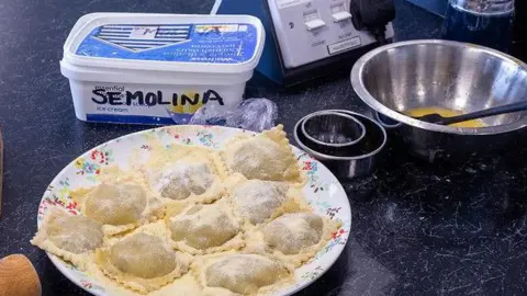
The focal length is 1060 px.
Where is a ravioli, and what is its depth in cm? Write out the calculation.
Position in the image: (293, 237)
Edge pixels: (247, 247), (339, 226)
Size in the image = sqrt((339 - 247)**2 + (247 - 226)**2) = 94 px
True size ~ 8.0 cm
Distance from the camera = focal length * true size / size in the image = 1060 * 8.0 / 94 = 90.2 cm
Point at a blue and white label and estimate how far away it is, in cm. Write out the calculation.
Position in the image: (172, 43)
Edge pixels: (82, 43), (256, 43)
Size in the image = 256 - 82 = 174 px
True size ~ 17.8 cm
Distance from the camera = focal length * true size / size in the image = 1060 * 17.8 / 174 = 108.4 cm
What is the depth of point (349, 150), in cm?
100.2
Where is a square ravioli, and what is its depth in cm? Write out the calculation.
Position in the image: (119, 201)
Edge pixels: (71, 196), (161, 206)
Size in the image = sqrt((161 - 71)**2 + (206 - 196)**2) = 91 px
True size ~ 7.9 cm
Distance from the camera = focal length * true size / size in the image = 1060 * 7.9 / 91 = 92.0 cm
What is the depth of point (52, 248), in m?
0.862
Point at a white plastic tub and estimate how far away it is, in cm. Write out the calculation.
Position in the image: (159, 64)
Edge pixels: (65, 75), (260, 53)
Size in the image = sqrt((260 - 65)**2 + (75 - 53)**2) = 196 px
True size ~ 19.7 cm
Distance from the camera = focal length * true size / size in the image = 1060 * 19.7 / 196 = 106.5 cm
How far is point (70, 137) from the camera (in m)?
1.059
